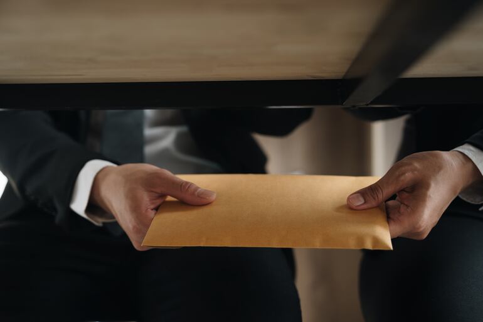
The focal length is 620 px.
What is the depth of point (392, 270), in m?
0.715
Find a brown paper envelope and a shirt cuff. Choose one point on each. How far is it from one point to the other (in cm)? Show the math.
Brown paper envelope: at (272, 214), depth ~ 59.3 cm
Shirt cuff: at (85, 193), depth ~ 72.3 cm
Gap across the image ~ 21.3 cm
Depth gap = 72.3 - 59.3 = 13.0 cm
Distance = sqrt(gap across the image**2 + depth gap**2) = sqrt(21.3**2 + 13.0**2) = 25.0 cm
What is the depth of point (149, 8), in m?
0.465
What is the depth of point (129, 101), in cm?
58.1
